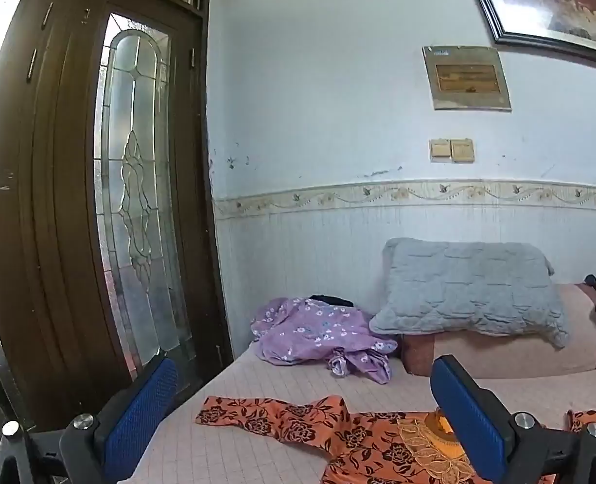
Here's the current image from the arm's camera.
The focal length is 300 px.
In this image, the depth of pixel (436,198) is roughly 101.3 centimeters.
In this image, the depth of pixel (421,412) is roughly 57.6 centimeters.
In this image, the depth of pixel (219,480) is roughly 41.7 centimeters.
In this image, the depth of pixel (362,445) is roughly 50.3 centimeters.
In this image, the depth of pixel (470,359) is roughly 72.3 centimeters.
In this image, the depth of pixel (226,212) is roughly 140.1 centimeters.
